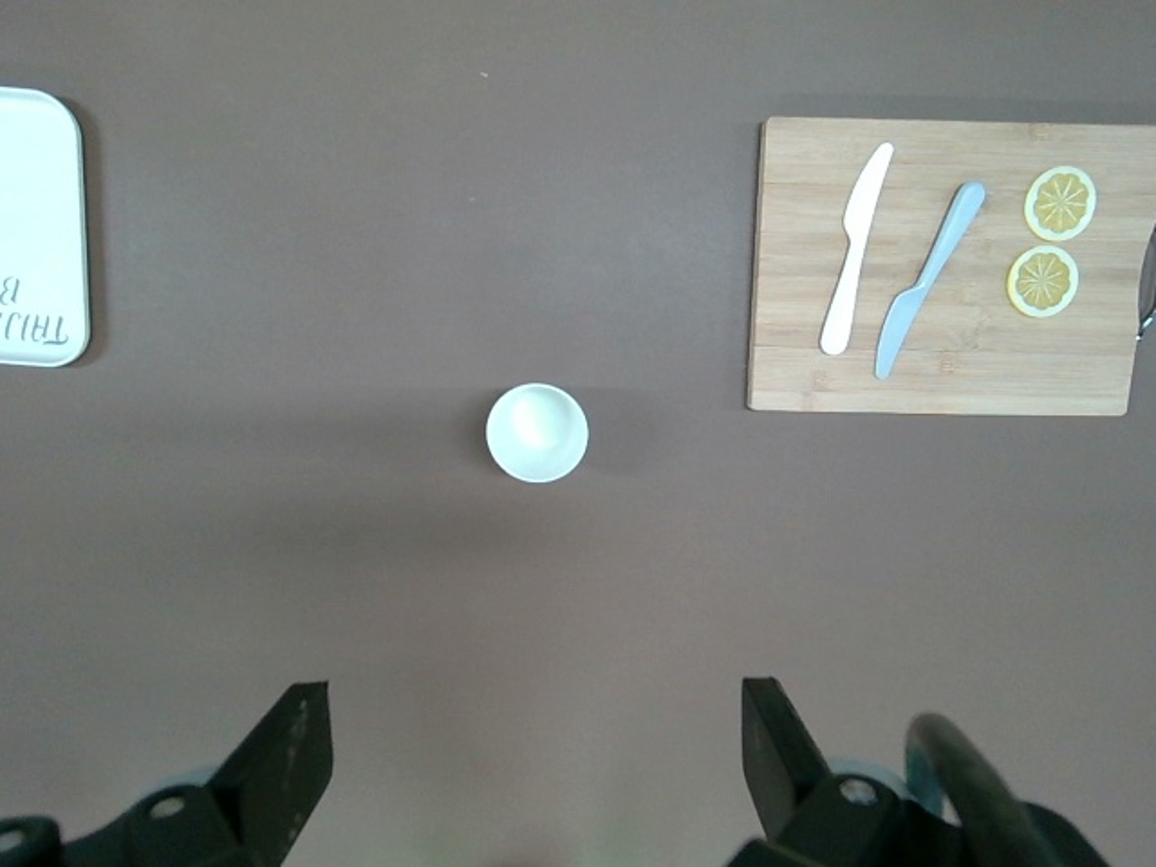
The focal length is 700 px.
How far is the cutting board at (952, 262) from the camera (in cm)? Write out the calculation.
Real size ≈ 24.1 cm
Edges: (949, 412), (956, 122)
Size in pixels = √((956 − 949)² + (412 − 122)²) = 290 px
Depth = focal length × real size / size in pixels = 700 × 24.1 / 290 = 58.2 cm
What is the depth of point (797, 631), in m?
0.646
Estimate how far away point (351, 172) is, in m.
0.575
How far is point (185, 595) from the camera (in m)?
0.633
